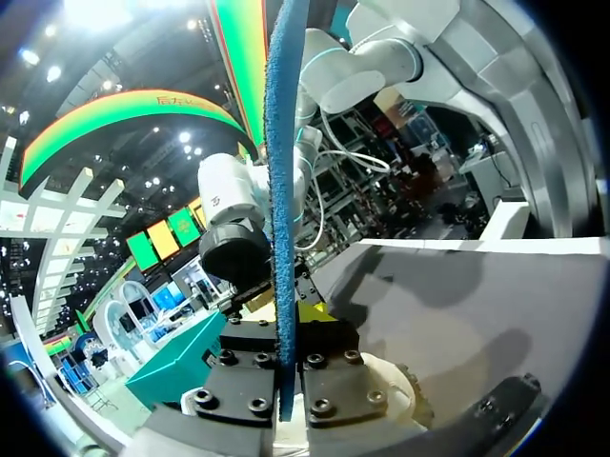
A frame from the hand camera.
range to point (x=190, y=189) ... 6.370 m.
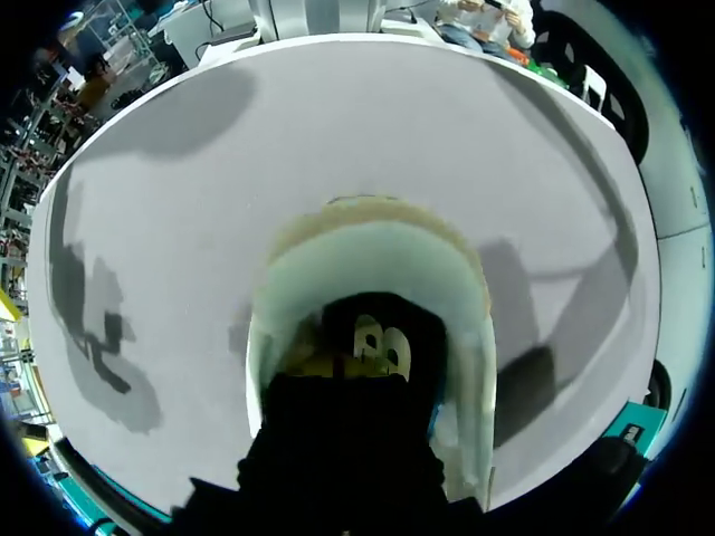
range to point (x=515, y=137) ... 0.170 m.
